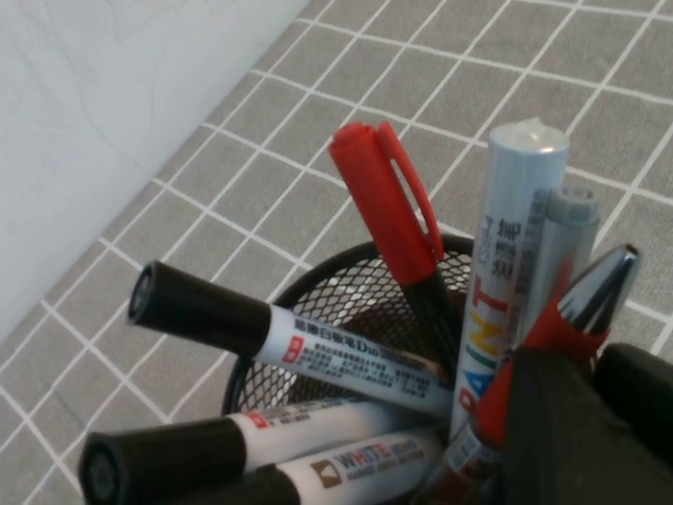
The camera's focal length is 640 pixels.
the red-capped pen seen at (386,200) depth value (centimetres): 14.5
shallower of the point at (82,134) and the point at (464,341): point at (464,341)
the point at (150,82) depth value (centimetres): 37.8
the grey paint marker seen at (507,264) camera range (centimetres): 12.5
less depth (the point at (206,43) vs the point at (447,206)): point at (447,206)
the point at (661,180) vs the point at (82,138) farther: point at (82,138)
